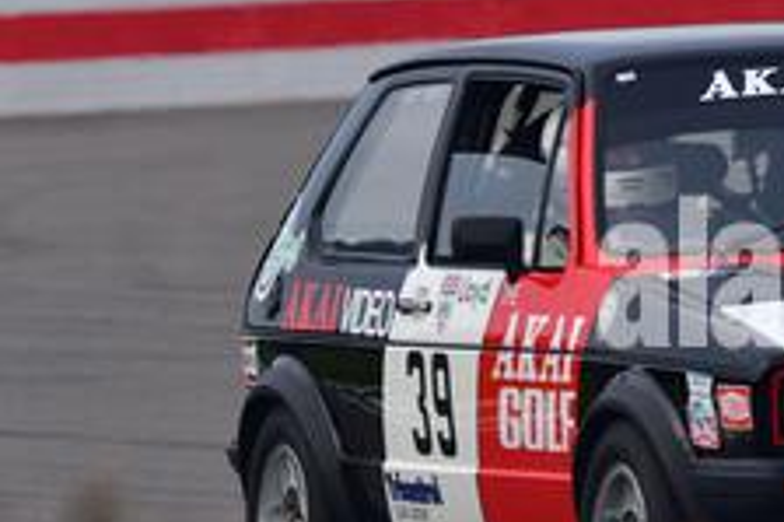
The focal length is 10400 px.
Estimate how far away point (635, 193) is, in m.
24.766
